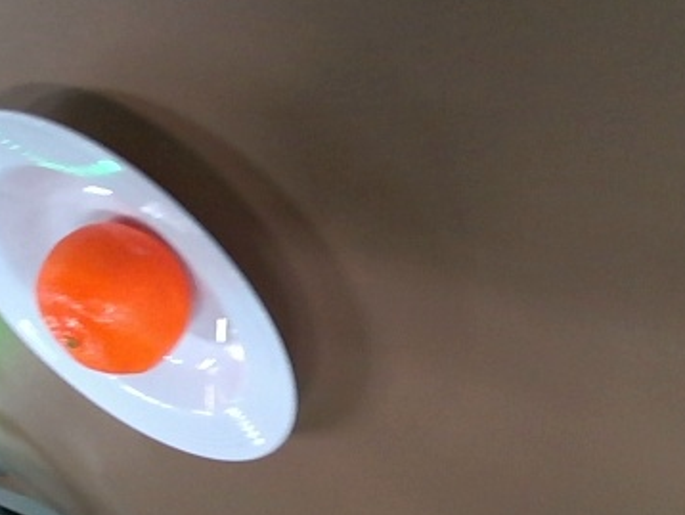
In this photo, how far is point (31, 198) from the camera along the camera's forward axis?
1.162 feet

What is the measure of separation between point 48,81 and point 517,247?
0.21 meters

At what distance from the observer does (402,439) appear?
1.191 feet

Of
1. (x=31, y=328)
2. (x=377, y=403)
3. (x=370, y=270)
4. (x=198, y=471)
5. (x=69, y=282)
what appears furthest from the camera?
(x=198, y=471)

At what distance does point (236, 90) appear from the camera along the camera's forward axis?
0.27 meters

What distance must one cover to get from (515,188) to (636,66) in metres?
0.05

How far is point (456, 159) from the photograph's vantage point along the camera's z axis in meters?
0.24

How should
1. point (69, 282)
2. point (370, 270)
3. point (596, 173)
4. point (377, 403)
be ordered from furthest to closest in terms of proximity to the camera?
point (377, 403) > point (69, 282) > point (370, 270) > point (596, 173)

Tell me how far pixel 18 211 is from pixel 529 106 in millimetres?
259

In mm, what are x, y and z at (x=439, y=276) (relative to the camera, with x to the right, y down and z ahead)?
(36, 7, 282)

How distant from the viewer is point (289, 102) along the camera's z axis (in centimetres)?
26.4

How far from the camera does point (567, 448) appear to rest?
306 millimetres

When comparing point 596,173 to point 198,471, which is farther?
point 198,471

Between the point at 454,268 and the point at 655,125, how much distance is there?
0.09 meters

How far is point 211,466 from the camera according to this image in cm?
50.3

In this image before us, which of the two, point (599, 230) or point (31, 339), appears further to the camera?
point (31, 339)

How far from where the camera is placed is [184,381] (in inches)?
15.39

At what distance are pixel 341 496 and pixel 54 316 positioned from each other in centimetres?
20.3

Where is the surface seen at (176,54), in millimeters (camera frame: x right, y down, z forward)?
(-62, -76, 275)

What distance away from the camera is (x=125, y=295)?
320 millimetres

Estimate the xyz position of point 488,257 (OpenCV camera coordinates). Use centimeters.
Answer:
(5.0, 0.0, 26.4)

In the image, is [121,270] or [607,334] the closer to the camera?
[607,334]
